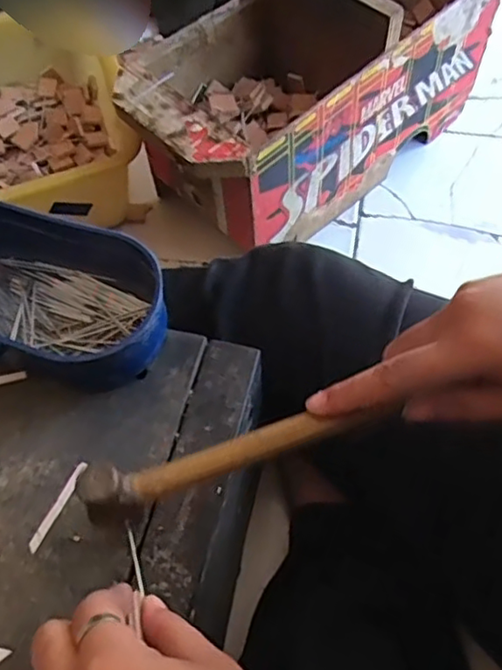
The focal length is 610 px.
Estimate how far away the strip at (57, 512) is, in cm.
31.8
